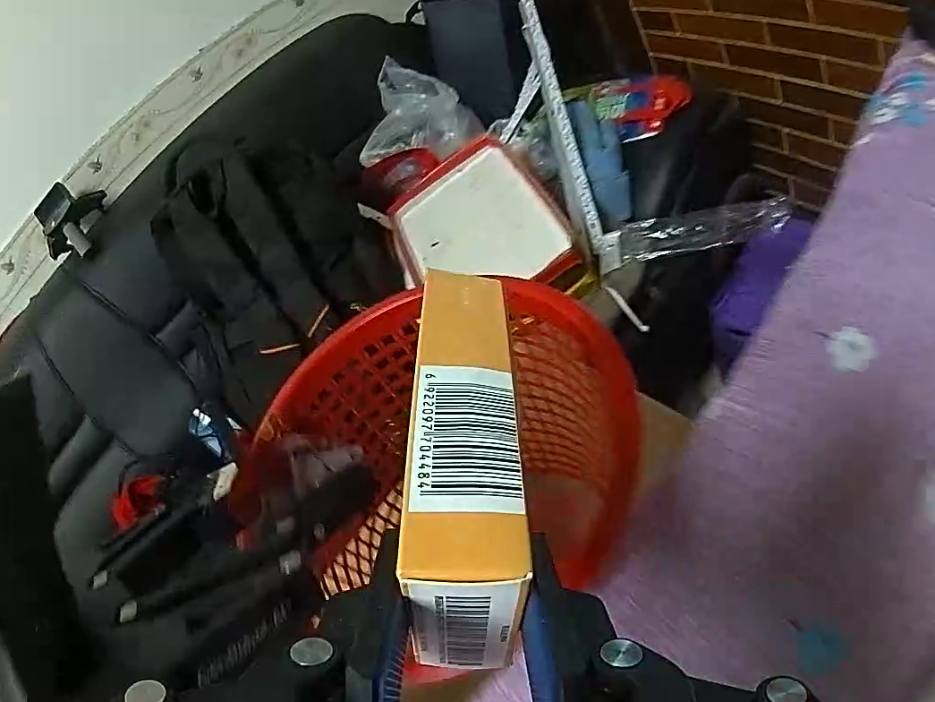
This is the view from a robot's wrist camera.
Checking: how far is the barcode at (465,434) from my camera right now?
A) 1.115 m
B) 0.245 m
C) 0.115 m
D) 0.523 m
C

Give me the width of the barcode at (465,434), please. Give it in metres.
0.022 m

